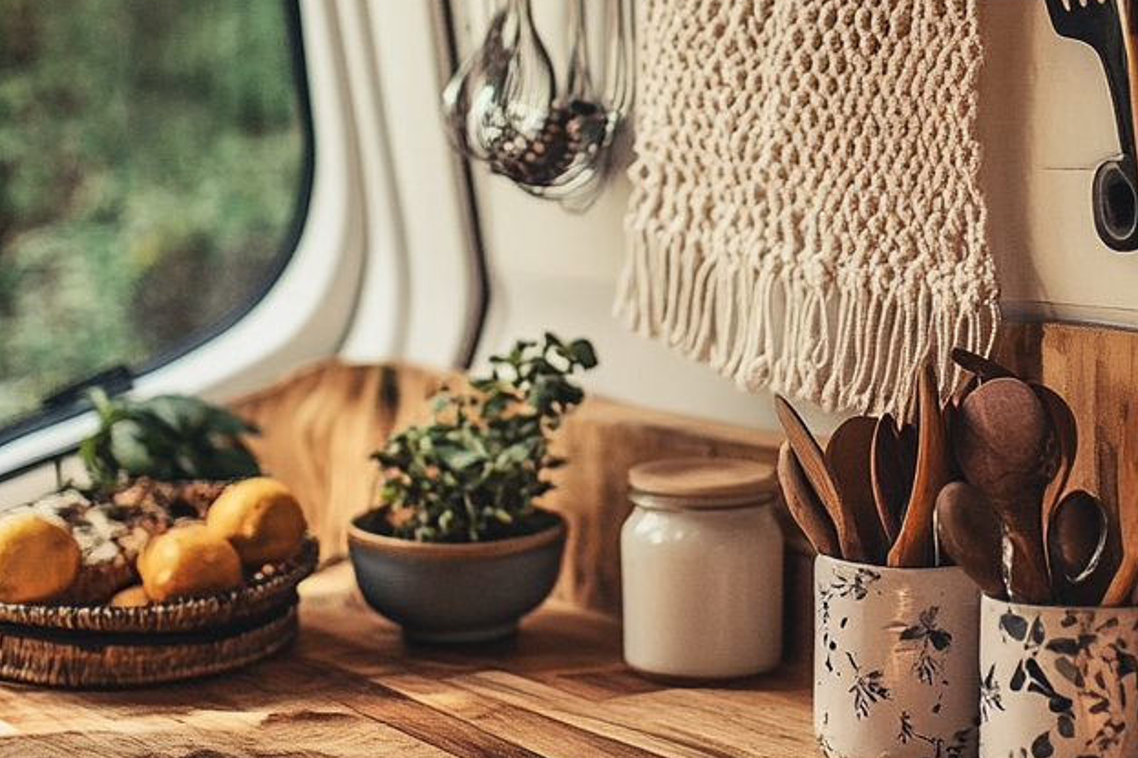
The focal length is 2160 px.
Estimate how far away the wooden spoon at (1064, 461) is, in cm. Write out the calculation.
Edges: (1038, 383), (1047, 562)
Real size parallel to the image plane ≈ 11.7 cm
Size in the image = √((1047 − 1038)² + (562 − 383)²) = 179 px
Distance from the camera = focal length × real size / size in the image = 2160 × 11.7 / 179 = 141.2 cm
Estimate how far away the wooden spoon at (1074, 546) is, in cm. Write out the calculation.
Edges: (1084, 490), (1067, 601)
Real size parallel to the image plane ≈ 7.1 cm
Size in the image = √((1084 − 1067)² + (601 − 490)²) = 112 px
Distance from the camera = focal length × real size / size in the image = 2160 × 7.1 / 112 = 136.9 cm
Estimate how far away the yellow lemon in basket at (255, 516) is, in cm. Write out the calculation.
Edges: (205, 522), (306, 522)
Real size parallel to the image plane ≈ 8.3 cm
Size in the image = 306 − 205 = 101 px
Distance from the camera = focal length × real size / size in the image = 2160 × 8.3 / 101 = 177.5 cm
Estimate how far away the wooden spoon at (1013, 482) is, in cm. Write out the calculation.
Edges: (977, 384), (1049, 601)
Real size parallel to the image plane ≈ 14.7 cm
Size in the image = √((1049 − 977)² + (601 − 384)²) = 229 px
Distance from the camera = focal length × real size / size in the image = 2160 × 14.7 / 229 = 138.7 cm
